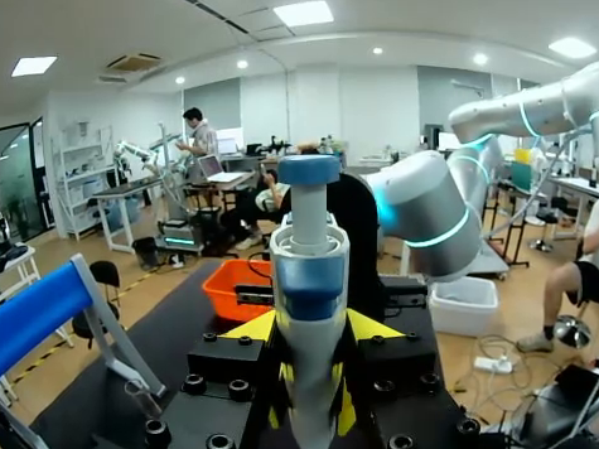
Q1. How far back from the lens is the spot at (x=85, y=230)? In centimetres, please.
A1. I'd say 345.9 centimetres.

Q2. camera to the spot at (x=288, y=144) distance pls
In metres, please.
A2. About 4.812 metres from the camera.

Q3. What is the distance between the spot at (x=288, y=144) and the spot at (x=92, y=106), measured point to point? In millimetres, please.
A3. About 3898 millimetres apart.

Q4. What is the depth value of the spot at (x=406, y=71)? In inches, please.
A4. 170.1 inches.

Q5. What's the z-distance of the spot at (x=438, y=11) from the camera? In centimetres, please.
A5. The camera is 202.7 centimetres from the spot at (x=438, y=11).

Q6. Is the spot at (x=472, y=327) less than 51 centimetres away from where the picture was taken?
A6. nope

